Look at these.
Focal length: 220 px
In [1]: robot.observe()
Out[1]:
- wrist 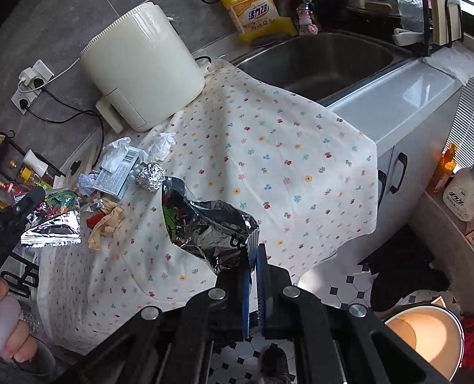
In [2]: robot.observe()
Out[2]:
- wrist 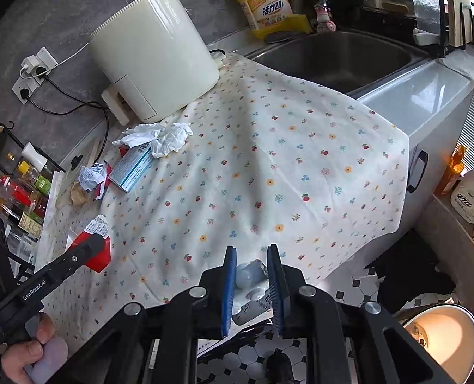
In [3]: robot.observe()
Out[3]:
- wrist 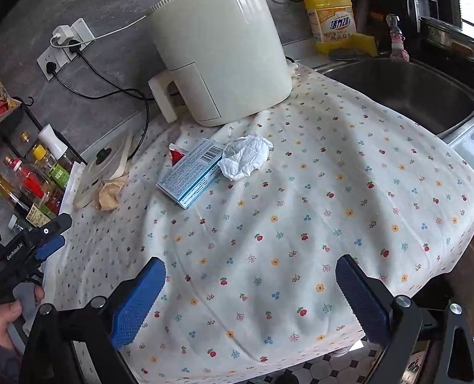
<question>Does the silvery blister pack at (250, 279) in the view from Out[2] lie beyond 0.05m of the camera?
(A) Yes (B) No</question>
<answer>(A) Yes</answer>
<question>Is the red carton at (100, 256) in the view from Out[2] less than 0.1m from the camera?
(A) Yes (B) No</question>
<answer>(B) No</answer>
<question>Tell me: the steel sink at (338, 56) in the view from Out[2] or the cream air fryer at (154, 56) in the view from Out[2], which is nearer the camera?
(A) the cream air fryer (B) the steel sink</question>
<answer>(A) the cream air fryer</answer>
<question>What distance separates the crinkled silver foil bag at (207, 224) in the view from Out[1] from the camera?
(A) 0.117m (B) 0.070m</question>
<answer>(A) 0.117m</answer>
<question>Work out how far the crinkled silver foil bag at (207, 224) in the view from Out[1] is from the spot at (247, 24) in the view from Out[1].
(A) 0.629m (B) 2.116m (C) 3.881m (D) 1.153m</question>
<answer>(A) 0.629m</answer>
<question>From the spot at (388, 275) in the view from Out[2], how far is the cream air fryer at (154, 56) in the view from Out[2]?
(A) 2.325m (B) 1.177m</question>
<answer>(B) 1.177m</answer>
